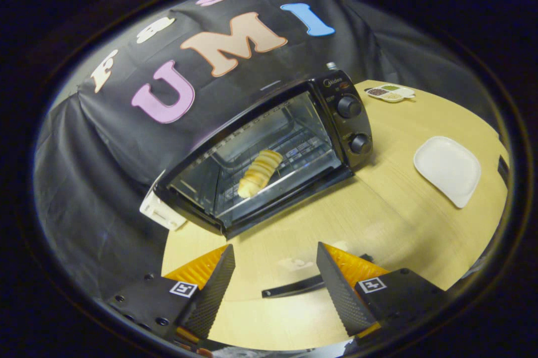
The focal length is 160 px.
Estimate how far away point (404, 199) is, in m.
0.20
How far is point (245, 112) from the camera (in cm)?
17.8
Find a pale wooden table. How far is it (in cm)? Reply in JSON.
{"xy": [402, 219], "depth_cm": 18.3}
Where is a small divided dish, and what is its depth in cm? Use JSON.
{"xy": [392, 92], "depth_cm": 36.9}
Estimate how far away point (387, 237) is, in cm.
18.0
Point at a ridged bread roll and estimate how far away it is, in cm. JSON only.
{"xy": [260, 173], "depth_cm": 24.6}
